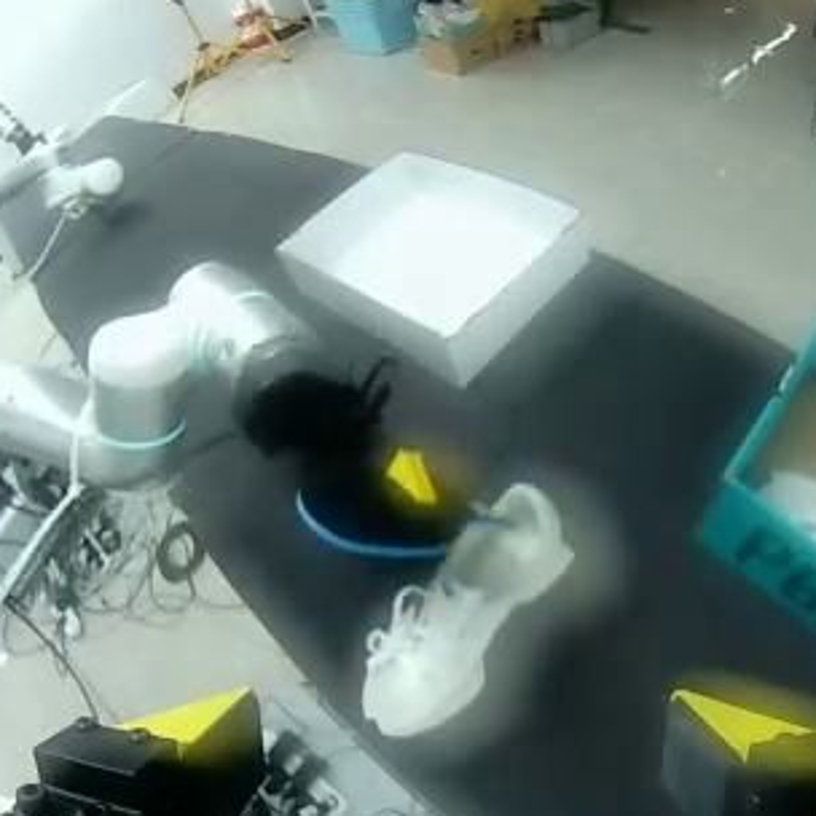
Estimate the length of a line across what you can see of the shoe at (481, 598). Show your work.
Actual span ≈ 27.7 cm
Edges: (366, 715), (559, 521)
Apparent span = √((559 − 366)² + (715 − 521)²) = 274 px
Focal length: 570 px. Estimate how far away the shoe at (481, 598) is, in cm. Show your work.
Depth = focal length × actual span ÷ apparent span = 570 × 27.7 ÷ 274 = 57.6 cm
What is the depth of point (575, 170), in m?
2.07
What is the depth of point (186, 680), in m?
1.46
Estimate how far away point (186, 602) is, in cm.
155.7
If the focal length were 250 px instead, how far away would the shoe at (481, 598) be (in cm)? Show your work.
Depth = focal length × actual span ÷ apparent span = 250 × 27.7 ÷ 274 = 25.3 cm
